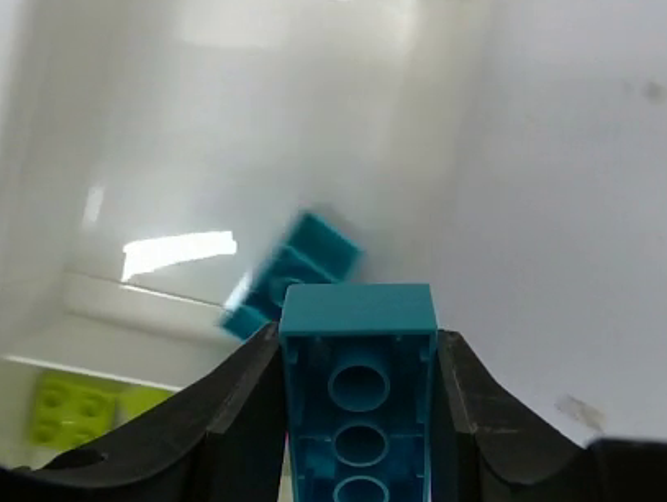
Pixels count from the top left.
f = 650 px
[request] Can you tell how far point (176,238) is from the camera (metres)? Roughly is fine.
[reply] 0.30
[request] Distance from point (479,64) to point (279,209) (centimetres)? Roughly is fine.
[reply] 12
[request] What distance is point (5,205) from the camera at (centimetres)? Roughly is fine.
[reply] 22
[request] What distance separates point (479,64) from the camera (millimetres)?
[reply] 307
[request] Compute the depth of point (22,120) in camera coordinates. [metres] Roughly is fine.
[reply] 0.23
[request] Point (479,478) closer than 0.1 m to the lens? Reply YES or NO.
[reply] YES
